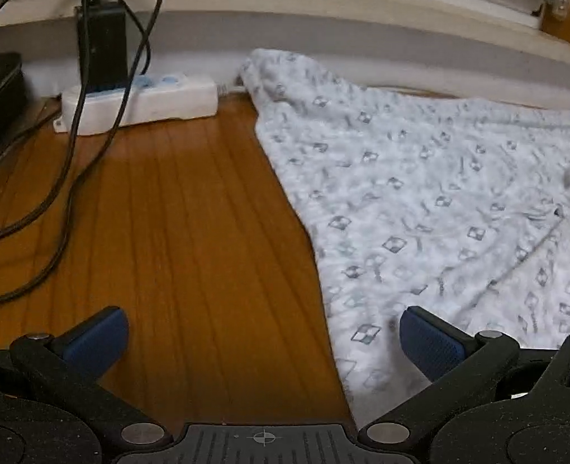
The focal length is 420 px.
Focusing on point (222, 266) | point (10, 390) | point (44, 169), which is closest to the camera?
point (10, 390)

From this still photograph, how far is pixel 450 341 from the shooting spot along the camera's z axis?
0.351ft

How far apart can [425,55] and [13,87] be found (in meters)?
0.44

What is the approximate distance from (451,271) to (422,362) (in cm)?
9.2

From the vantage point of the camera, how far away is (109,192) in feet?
0.78

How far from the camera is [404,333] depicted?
5.33 inches

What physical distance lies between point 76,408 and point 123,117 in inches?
10.78

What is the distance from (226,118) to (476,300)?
0.24 meters

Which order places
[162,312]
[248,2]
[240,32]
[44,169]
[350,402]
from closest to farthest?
[350,402], [162,312], [44,169], [248,2], [240,32]

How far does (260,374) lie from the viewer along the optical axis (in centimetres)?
15.6

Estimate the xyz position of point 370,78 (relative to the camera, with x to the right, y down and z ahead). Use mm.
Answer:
(99, -173, 450)

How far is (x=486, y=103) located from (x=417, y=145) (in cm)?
20.9

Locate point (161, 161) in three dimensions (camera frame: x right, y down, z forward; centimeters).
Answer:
(-8.3, -4.7, 27.2)

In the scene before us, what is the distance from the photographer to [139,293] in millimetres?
180

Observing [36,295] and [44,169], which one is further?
[44,169]

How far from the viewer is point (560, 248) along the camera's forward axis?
8.81 inches

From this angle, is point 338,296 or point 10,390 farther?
point 338,296

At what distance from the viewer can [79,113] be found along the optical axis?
254mm

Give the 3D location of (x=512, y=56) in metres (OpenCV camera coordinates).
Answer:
(0.322, -0.238, 0.488)

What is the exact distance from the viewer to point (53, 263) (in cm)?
18.1

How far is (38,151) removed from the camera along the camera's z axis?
0.867 ft

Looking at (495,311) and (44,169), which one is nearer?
(495,311)

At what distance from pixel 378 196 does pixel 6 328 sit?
0.21 m
